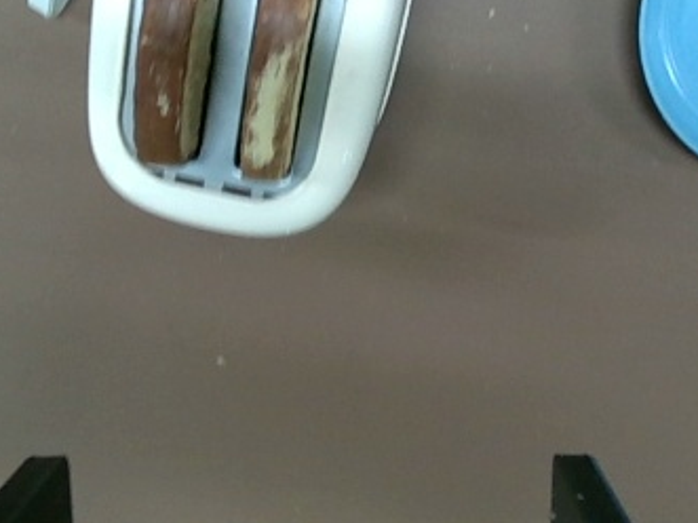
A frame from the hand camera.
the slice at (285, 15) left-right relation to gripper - Left
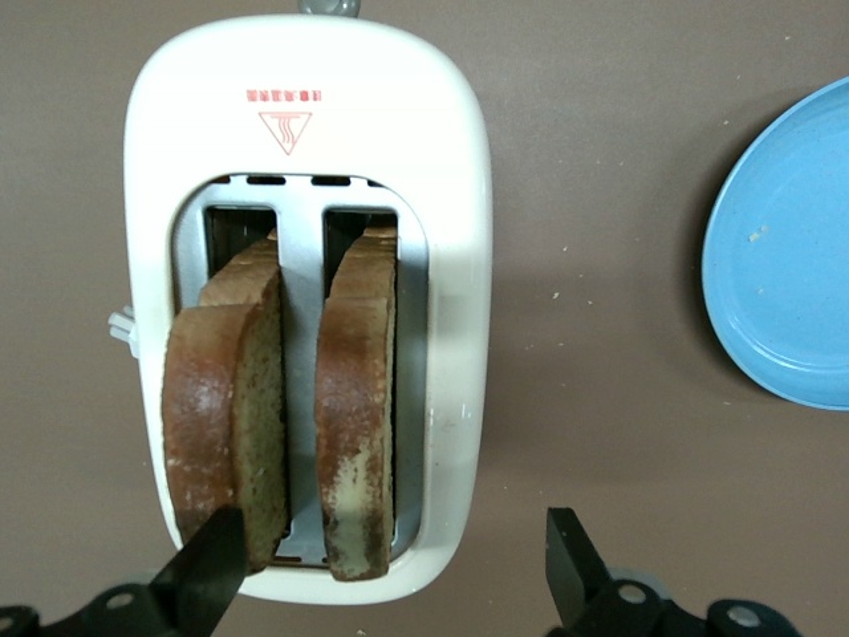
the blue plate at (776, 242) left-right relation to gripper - Right
